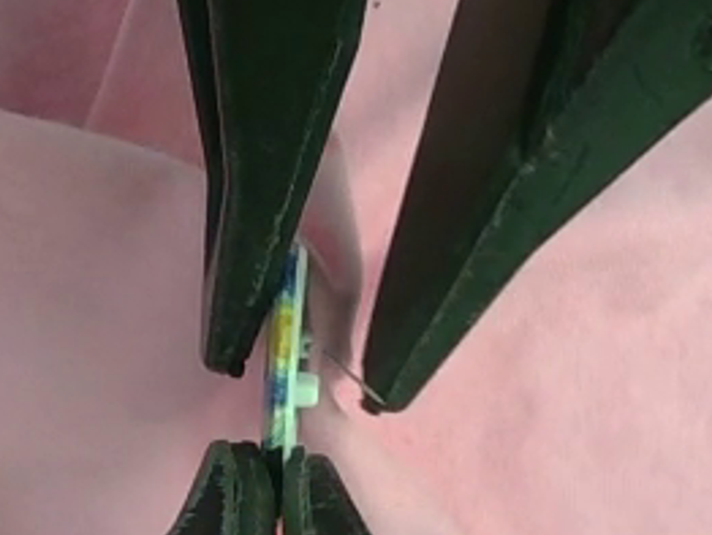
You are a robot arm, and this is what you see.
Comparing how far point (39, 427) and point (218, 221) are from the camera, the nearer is point (218, 221).
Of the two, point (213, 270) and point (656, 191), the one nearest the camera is point (213, 270).
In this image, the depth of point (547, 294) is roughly 0.264 metres.
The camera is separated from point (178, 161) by 0.230 metres.
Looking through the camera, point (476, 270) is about 0.138 metres away.
